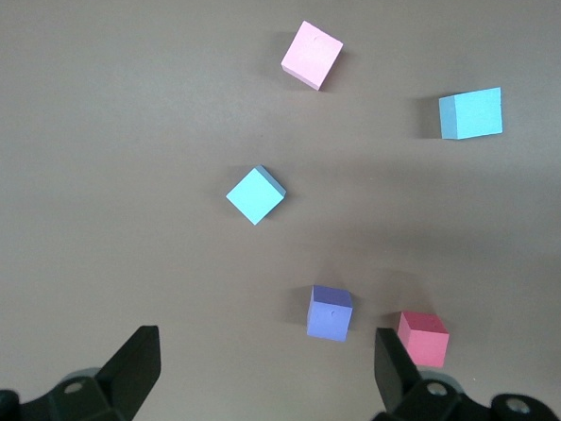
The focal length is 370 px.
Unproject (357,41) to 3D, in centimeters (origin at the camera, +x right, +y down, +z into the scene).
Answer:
(11.2, -24.7, 52.9)

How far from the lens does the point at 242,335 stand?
0.64 meters

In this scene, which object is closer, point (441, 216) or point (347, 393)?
point (441, 216)

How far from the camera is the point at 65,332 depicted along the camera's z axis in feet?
2.20

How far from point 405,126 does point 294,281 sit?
306mm

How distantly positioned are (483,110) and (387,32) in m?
0.18

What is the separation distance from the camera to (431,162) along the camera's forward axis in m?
0.56

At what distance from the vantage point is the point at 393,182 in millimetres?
568

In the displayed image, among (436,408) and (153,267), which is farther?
(153,267)

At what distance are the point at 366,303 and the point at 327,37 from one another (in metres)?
0.42

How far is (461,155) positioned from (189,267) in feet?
1.55

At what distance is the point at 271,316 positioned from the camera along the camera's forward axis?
2.074ft

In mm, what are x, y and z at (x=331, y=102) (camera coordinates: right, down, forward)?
(78, -163, 550)

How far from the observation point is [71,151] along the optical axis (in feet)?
1.96

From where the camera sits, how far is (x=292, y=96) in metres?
0.55

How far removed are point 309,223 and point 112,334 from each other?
41.1cm

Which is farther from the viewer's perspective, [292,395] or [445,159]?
[292,395]

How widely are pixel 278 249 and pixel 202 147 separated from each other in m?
0.20

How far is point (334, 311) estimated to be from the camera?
558 mm

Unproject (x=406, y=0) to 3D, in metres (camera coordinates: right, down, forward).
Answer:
(0.180, -0.299, 0.513)

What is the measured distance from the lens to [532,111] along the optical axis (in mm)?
529

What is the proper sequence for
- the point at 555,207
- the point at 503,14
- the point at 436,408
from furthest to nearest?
the point at 555,207 > the point at 503,14 > the point at 436,408

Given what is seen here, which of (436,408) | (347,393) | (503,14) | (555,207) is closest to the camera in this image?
(436,408)
